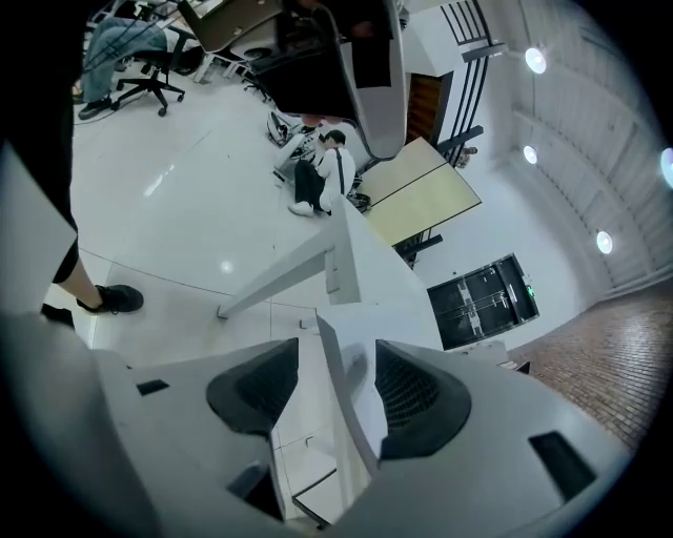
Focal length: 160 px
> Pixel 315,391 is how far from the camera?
I'd say 31.5 inches.
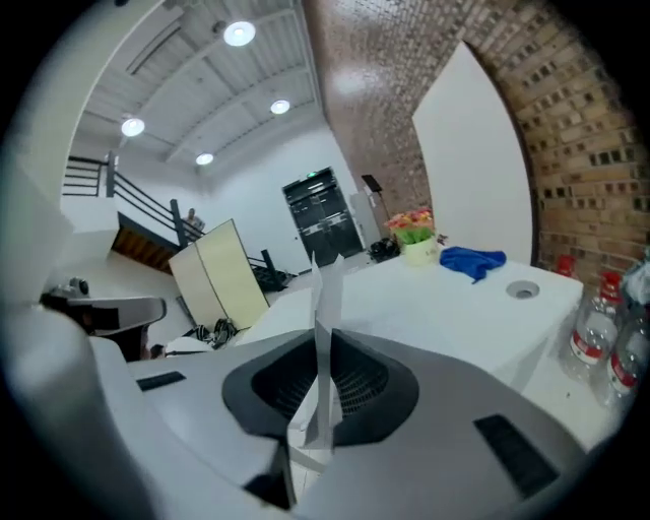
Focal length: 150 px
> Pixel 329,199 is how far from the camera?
I'd say 203.1 inches.
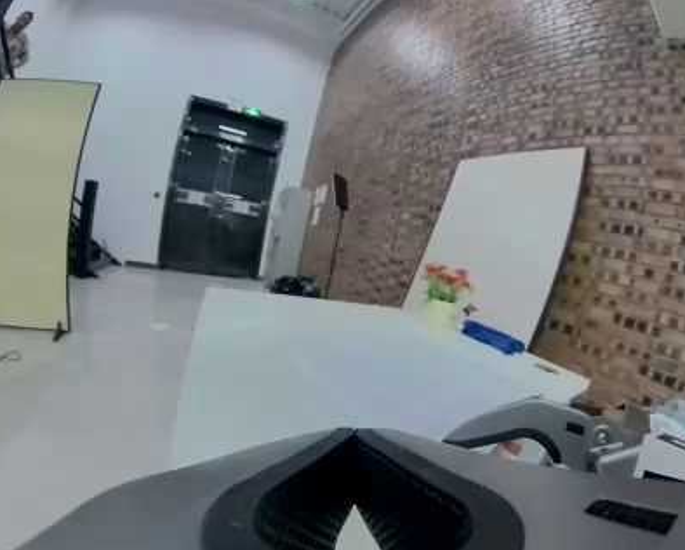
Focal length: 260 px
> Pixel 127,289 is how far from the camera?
I'd say 112.1 inches.
